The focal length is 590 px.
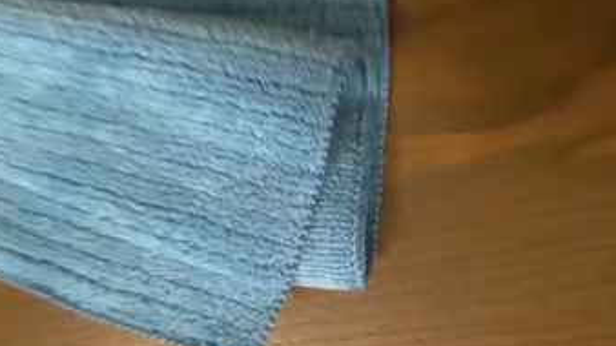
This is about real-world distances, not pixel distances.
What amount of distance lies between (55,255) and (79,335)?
4.1 cm

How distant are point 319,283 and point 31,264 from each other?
9.7 centimetres

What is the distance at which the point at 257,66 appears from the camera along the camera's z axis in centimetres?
16.0

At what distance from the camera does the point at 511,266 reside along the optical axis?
186 millimetres

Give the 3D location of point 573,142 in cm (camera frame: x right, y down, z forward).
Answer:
(7.7, -0.9, 18.3)

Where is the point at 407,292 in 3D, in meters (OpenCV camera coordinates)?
(0.031, 0.038, 0.191)

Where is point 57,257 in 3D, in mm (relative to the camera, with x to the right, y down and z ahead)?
(-82, 28, 186)

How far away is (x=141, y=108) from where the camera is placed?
0.18m

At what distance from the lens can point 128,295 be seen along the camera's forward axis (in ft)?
0.59

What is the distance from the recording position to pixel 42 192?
7.39 inches

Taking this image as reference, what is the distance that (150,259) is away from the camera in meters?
0.18

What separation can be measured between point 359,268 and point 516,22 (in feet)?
0.29

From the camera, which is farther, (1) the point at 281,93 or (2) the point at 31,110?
(2) the point at 31,110

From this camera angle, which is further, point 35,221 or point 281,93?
point 35,221

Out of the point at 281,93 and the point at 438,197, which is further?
the point at 438,197

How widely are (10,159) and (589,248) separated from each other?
18.5 cm

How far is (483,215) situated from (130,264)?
0.11 meters

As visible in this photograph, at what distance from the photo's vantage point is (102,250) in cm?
18.1

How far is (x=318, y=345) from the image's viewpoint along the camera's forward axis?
0.20 m

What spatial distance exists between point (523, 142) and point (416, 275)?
52 mm

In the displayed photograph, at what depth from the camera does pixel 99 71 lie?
0.18m
